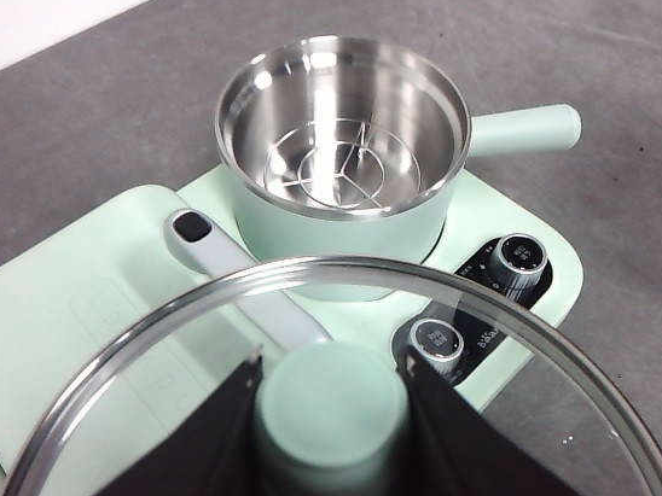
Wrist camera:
**Question:** Depth to the small mint-green steamer pot at (343, 152), please. I need it in inches. Answer in JSON.
**Answer:** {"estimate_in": 15.8}

